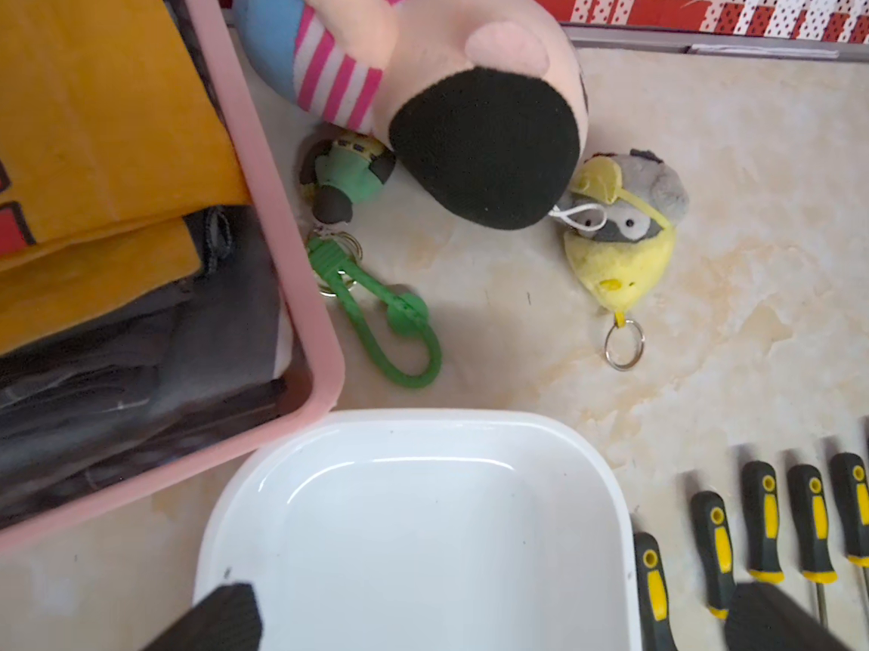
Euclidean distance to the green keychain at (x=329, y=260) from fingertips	8 inches.
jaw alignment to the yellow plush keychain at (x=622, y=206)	Right 3 inches / up 1 inch.
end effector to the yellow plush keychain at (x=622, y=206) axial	8 inches.
